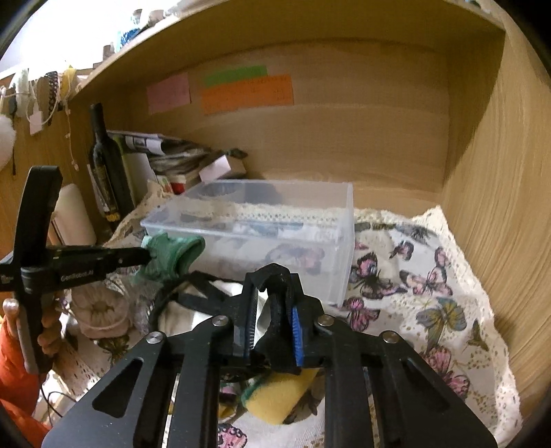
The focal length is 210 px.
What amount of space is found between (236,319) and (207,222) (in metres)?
0.296

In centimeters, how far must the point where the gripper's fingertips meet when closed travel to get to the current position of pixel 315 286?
7.3

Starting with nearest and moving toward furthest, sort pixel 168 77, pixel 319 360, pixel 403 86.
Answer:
pixel 319 360 → pixel 403 86 → pixel 168 77

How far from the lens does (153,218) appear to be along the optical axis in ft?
0.785

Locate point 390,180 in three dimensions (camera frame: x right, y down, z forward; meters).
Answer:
(0.218, -0.092, 0.343)

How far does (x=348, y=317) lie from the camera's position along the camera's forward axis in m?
0.169

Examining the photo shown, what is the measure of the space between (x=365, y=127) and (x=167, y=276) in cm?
36.2

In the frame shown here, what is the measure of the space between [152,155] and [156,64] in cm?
19.7

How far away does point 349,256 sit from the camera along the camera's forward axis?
15.8 cm

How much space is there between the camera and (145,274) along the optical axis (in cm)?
17.8

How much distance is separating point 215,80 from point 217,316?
1.397 ft

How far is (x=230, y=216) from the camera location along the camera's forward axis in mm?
362

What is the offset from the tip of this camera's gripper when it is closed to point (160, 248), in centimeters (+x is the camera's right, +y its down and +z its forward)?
(-11.0, -1.8, 5.8)

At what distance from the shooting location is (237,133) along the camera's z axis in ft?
1.264

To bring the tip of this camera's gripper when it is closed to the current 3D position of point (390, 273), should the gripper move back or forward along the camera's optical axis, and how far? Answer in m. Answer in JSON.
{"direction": "forward", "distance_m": 0.086}

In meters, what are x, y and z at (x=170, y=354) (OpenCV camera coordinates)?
(-0.037, 0.046, 0.063)

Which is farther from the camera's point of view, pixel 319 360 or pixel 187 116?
pixel 187 116

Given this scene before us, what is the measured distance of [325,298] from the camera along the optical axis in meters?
0.191

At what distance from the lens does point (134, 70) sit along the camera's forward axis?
0.273 m

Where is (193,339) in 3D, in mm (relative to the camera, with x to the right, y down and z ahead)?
(-28, 39, 65)

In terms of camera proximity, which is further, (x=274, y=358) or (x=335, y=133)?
(x=335, y=133)

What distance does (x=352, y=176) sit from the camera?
1.199 feet

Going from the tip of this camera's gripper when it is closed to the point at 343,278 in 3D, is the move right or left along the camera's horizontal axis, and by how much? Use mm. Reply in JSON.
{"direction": "right", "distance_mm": 59}

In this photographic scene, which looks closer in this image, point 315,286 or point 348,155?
point 315,286

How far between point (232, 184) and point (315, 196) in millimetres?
131

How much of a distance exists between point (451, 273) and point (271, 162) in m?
0.357

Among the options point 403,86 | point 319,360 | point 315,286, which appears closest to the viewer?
point 319,360
